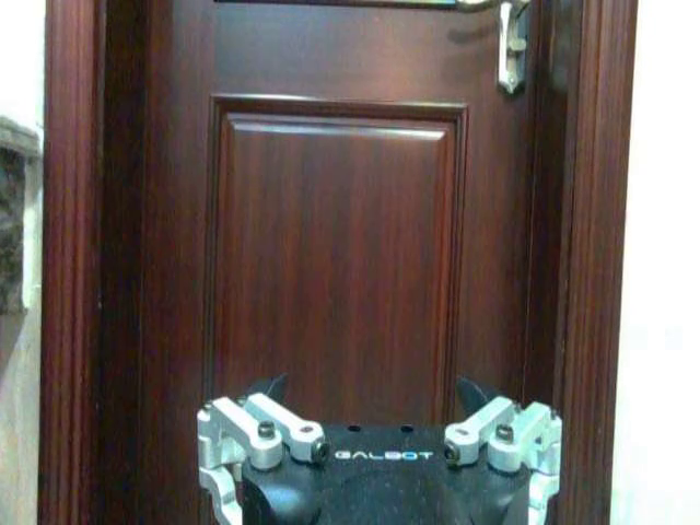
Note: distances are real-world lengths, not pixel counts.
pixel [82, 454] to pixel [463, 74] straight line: 760 millimetres
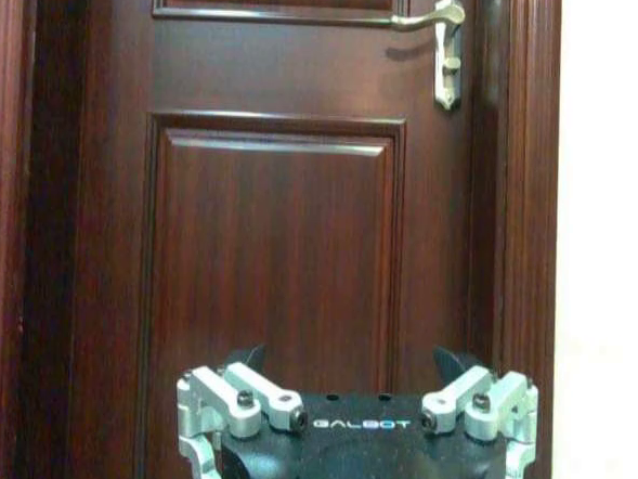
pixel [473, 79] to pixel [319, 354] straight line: 441 millimetres
